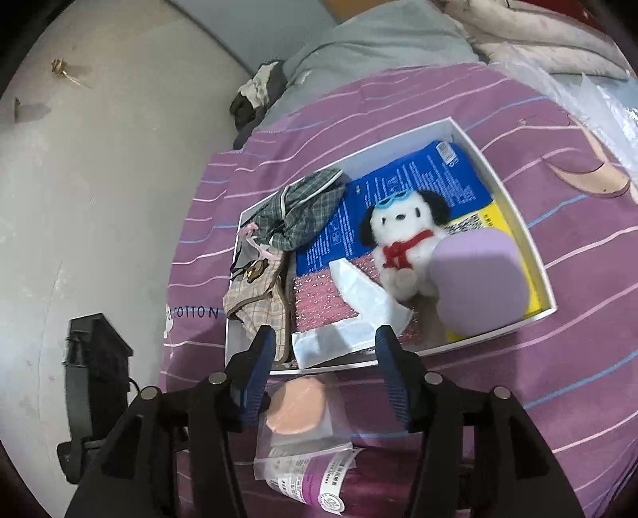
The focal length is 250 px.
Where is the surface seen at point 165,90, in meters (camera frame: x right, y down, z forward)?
(-0.452, -0.506, 0.445)

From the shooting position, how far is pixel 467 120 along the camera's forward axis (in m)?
0.184

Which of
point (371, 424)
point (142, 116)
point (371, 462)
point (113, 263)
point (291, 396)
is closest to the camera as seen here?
point (371, 462)

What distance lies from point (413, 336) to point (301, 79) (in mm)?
625

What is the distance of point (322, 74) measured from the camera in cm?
43.0

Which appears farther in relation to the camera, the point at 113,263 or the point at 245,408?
the point at 113,263

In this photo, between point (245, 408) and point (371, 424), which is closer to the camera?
point (245, 408)

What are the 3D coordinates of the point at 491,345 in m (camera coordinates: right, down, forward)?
(0.111, 0.052, 0.129)

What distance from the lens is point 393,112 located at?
233 mm

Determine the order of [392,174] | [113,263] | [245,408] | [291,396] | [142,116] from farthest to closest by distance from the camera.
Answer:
1. [142,116]
2. [113,263]
3. [392,174]
4. [291,396]
5. [245,408]

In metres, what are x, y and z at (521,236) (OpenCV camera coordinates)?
(0.128, -0.021, 0.121)

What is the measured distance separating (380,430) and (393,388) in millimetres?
81

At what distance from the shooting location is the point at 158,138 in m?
0.447

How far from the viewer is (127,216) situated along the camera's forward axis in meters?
0.386

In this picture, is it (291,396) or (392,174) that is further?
(392,174)

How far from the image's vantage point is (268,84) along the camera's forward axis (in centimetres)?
61.3

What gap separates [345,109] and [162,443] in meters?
0.365

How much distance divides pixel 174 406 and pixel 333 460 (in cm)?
11.0

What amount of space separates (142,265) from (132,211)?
121mm

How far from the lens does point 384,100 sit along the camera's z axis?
25.4cm

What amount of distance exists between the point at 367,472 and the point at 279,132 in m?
0.426

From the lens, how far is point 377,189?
0.222 metres

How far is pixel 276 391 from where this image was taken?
7.30 inches
